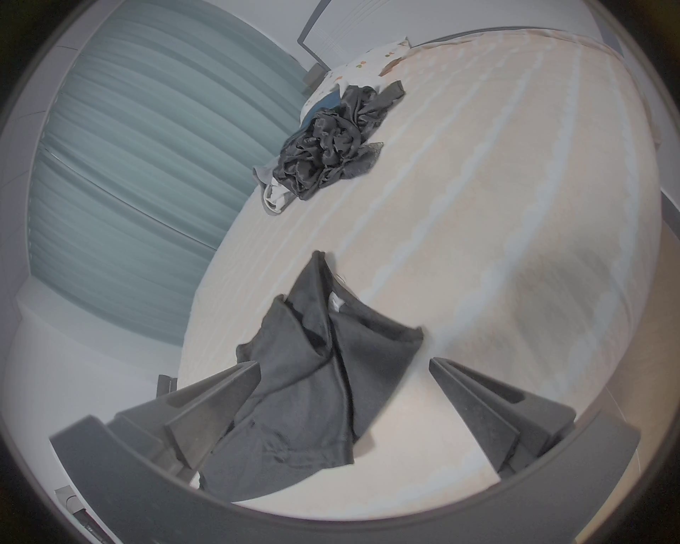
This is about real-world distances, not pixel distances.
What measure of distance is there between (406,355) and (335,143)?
328 mm

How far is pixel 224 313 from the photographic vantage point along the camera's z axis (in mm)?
461

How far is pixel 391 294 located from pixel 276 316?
0.514 feet

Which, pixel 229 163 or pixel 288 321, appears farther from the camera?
pixel 229 163

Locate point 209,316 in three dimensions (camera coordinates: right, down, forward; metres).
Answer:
(-0.493, 0.166, 0.593)

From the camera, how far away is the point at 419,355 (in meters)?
0.118

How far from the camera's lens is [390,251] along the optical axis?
0.173 metres

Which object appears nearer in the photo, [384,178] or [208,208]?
[384,178]

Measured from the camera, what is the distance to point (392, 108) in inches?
11.76

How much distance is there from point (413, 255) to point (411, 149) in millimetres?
165

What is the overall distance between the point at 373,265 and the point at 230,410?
0.160 meters

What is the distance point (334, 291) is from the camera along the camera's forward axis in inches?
7.71

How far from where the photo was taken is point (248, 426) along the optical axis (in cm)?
19.7

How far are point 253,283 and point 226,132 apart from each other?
149.1 cm

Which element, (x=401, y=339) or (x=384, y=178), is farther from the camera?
(x=384, y=178)

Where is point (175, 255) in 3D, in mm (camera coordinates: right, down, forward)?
(-1562, -156, 1364)

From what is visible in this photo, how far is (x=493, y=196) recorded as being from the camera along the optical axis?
4.65 inches

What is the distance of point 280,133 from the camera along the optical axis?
125.5cm

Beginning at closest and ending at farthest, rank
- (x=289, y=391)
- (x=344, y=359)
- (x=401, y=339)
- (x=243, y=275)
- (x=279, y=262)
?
1. (x=401, y=339)
2. (x=344, y=359)
3. (x=289, y=391)
4. (x=279, y=262)
5. (x=243, y=275)

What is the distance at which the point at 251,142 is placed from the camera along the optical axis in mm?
1197

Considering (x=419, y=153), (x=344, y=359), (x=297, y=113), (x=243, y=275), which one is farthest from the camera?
(x=297, y=113)

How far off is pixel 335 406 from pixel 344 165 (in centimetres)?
32.7

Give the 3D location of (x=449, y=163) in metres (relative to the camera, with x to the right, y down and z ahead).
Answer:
(0.117, -0.116, 0.161)
